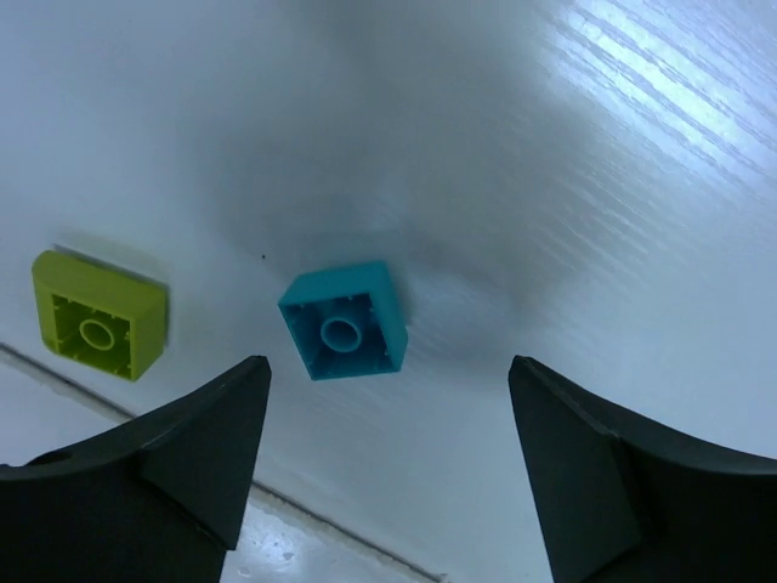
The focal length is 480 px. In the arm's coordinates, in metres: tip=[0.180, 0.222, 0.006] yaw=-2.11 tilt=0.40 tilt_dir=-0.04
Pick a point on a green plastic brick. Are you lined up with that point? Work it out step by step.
Green plastic brick: pixel (101, 316)
Where the gripper would land: (391, 358)
Error right in the image ≈ -0.106 m
Error up in the image ≈ 0.004 m
Image right, in the arm's axes = (cos(yaw), sin(yaw)) = (cos(-2.11), sin(-2.11)) = (-0.513, -0.858)
Image up, in the arm's axes = (-sin(yaw), cos(yaw)) = (0.858, -0.513)
Move = error right × image right + error up × image up = -0.106 × (-0.513, -0.858) + 0.004 × (0.858, -0.513) = (0.058, 0.089) m
New position = tip + move = (0.180, 0.222) + (0.058, 0.089) = (0.238, 0.311) m
Distance to move = √(0.058² + 0.089²) = 0.106 m
Lined up (within 0.02 m)? 0.106 ≥ 0.02, so no
